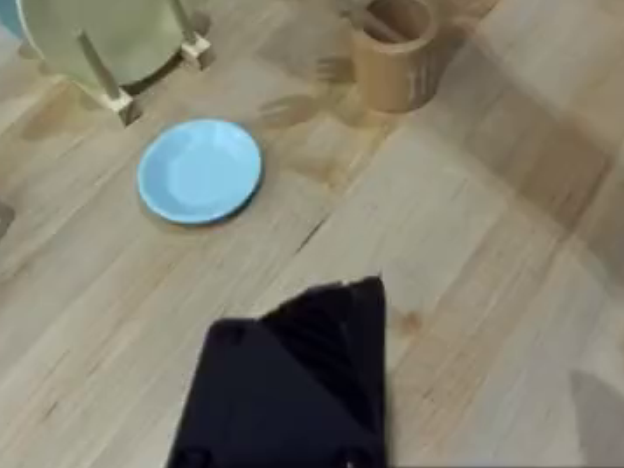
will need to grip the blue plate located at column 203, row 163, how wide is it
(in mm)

Just about 79 mm.

